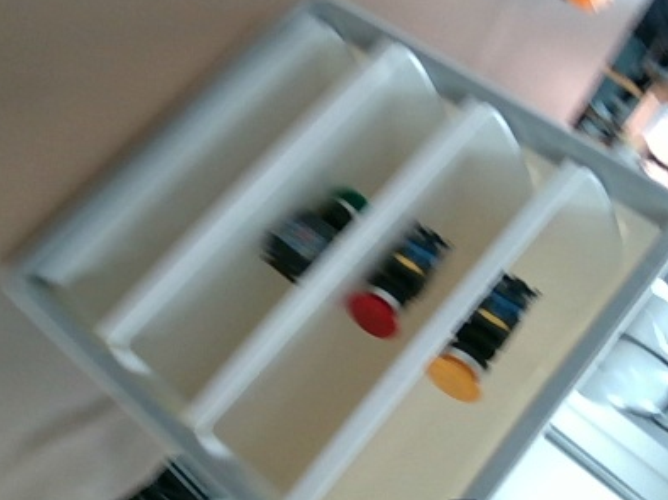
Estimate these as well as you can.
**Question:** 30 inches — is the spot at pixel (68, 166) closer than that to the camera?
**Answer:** Yes

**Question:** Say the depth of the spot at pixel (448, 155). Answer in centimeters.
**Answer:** About 38.4 centimeters

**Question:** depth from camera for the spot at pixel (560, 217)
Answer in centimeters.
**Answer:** About 41.0 centimeters

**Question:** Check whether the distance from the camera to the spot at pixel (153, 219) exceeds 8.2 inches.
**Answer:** Yes

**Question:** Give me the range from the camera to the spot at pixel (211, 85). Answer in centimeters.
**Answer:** About 42.9 centimeters

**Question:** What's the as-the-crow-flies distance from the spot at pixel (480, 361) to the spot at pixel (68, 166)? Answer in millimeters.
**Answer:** About 270 millimeters

